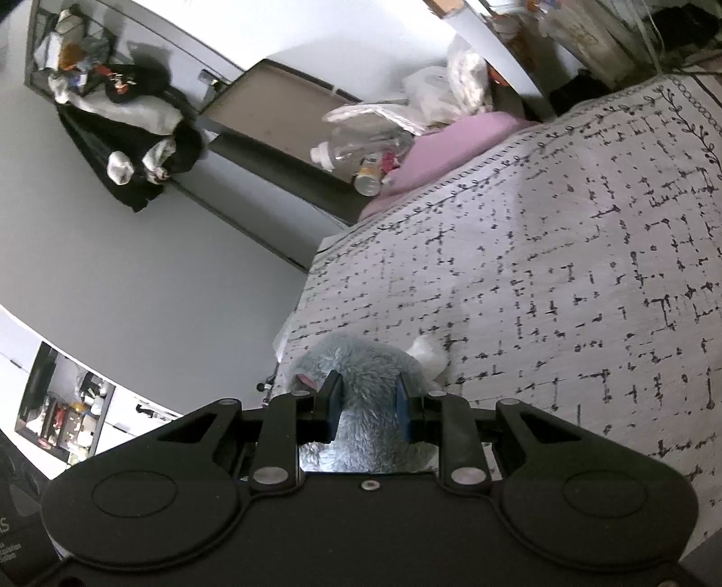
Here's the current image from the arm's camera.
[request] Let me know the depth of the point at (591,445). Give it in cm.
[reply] 5.7cm.
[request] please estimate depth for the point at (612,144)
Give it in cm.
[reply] 25.3cm.
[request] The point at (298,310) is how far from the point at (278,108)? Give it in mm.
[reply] 532mm.
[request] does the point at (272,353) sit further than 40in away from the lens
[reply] Yes.
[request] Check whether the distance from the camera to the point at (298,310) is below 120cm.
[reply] Yes.
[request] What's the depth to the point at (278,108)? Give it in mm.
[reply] 743mm.
